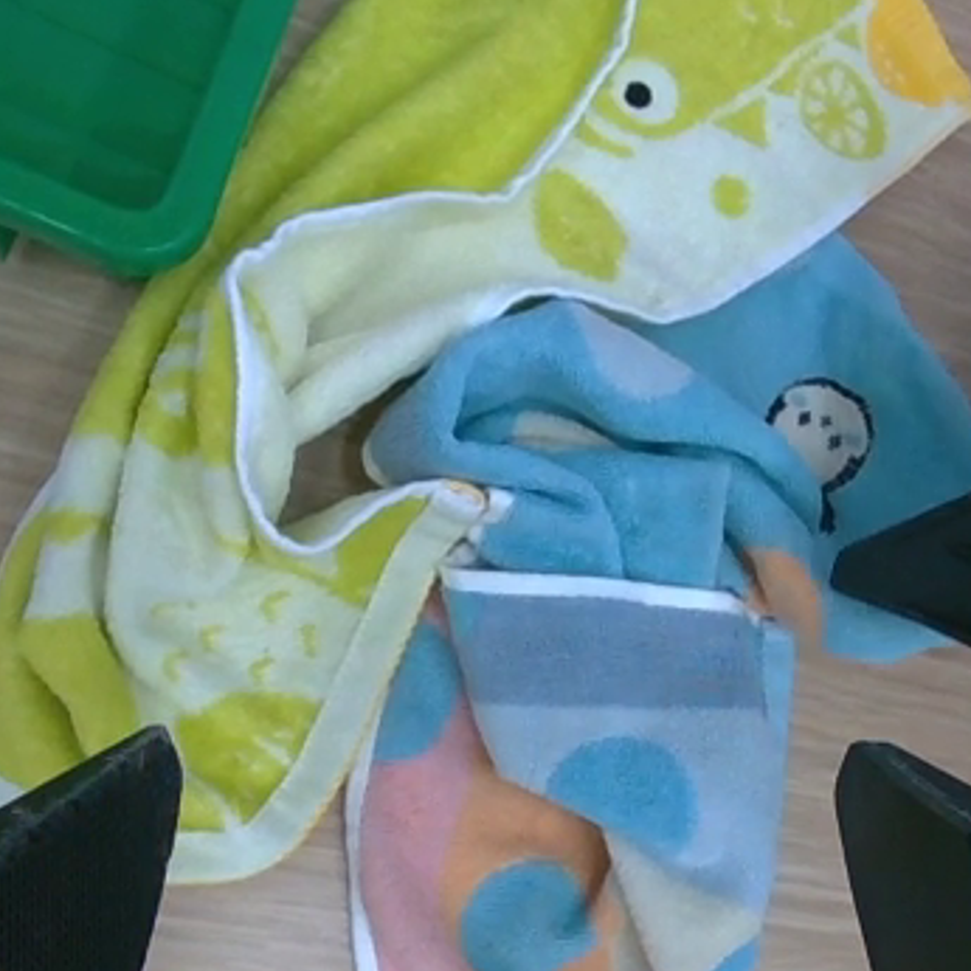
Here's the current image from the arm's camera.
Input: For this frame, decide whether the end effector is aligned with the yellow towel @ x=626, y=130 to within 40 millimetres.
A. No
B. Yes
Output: A
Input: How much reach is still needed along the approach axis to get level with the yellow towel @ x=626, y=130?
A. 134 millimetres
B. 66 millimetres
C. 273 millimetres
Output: C
